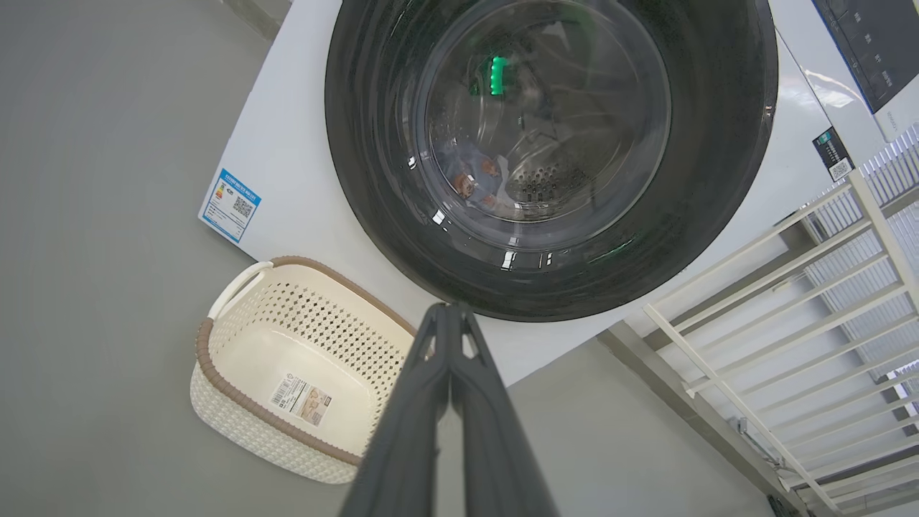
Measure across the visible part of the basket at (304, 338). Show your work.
Actual span ~ 23.7 cm
Opposite edges: (254, 453), (334, 271)
Span in the image = sqrt((334 - 254)**2 + (453 - 271)**2) = 199 px
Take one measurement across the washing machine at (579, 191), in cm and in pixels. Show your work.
Actual span ~ 80.7 cm
Opposite edges: (207, 191), (823, 191)
Span in the image = 823 - 207 = 616 px
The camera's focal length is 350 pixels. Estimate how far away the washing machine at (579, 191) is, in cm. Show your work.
Depth = focal length * actual span / span in the image = 350 * 80.7 / 616 = 45.9 cm
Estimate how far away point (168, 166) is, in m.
0.589
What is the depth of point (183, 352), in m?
0.436
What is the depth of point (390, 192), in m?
0.439
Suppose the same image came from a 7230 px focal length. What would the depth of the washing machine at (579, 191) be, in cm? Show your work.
Depth = focal length * actual span / span in the image = 7230 * 80.7 / 616 = 947.2 cm
